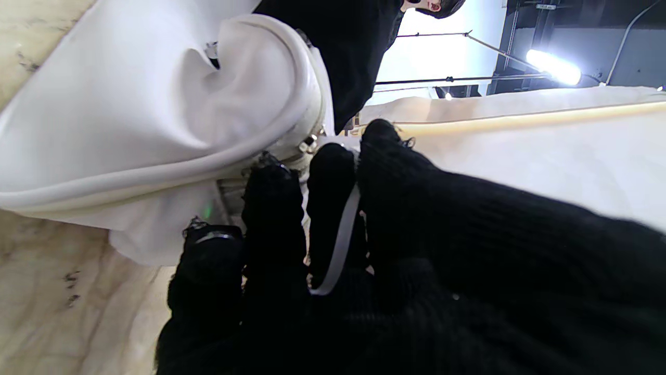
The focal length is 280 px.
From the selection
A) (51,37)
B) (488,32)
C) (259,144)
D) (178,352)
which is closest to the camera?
(178,352)

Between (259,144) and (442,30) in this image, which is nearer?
(259,144)

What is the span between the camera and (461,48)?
7.147 feet

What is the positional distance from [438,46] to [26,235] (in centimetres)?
253.6

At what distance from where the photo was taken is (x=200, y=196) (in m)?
0.123

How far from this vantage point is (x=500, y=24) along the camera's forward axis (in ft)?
7.064

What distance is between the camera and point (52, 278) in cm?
14.6

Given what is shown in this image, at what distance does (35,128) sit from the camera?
122 mm

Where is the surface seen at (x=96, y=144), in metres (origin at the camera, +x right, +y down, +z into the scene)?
(-0.100, -0.018, 0.119)

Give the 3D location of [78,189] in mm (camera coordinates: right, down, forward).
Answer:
(-98, 1, 108)

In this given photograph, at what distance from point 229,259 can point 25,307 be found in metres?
0.128

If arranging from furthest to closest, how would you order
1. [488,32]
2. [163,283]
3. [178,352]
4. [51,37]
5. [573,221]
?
[488,32] > [163,283] > [51,37] > [178,352] > [573,221]

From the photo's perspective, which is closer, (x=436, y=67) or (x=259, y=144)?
(x=259, y=144)

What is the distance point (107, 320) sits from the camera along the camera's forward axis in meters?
0.175

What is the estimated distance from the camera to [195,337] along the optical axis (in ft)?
0.267

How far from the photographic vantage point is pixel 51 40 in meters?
0.143

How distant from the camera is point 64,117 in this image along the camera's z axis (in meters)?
0.123

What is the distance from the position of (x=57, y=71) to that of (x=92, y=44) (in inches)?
0.80

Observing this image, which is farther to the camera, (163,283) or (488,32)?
(488,32)

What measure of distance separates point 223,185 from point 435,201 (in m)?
0.092

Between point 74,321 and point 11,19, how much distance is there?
0.508 ft

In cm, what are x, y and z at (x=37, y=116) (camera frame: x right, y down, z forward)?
(-13.1, -3.1, 12.4)
